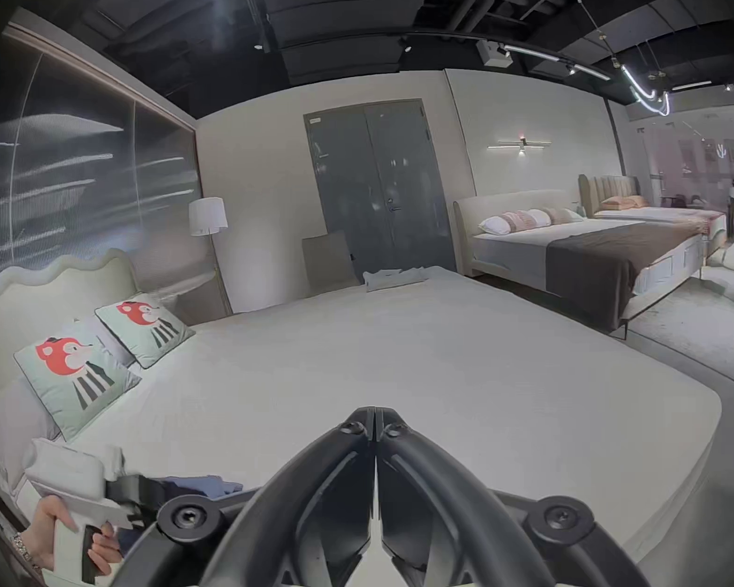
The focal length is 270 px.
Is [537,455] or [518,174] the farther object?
[518,174]

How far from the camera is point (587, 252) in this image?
3.947 feet

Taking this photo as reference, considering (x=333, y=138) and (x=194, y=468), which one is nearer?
(x=194, y=468)

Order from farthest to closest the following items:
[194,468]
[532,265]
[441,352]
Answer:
[532,265] > [441,352] > [194,468]

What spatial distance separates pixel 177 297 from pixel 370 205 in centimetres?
221.2

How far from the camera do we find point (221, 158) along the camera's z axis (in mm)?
2615

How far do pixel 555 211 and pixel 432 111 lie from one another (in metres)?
1.958

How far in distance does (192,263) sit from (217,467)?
254.5cm

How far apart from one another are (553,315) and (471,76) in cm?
370.5

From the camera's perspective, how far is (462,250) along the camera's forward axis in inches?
121.15

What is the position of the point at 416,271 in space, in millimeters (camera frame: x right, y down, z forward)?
(243, -109, 1292)

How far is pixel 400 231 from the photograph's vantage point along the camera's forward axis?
302.9cm

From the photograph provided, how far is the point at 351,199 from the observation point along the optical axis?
2893 mm

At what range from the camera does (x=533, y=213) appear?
2.569m

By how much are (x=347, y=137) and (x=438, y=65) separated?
1673 mm

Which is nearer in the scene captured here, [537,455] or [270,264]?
[537,455]

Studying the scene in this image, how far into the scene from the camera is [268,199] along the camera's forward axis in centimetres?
278.8

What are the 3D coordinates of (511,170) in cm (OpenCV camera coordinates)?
(189.7, -164.8, 293.6)

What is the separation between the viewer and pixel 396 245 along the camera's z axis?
120.51 inches

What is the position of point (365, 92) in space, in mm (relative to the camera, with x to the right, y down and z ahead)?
(-47, -2413, 2602)

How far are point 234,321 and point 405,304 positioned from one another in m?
0.923

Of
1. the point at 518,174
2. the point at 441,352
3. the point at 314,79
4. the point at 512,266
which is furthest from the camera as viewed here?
the point at 518,174

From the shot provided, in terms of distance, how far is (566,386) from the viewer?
1.126 feet
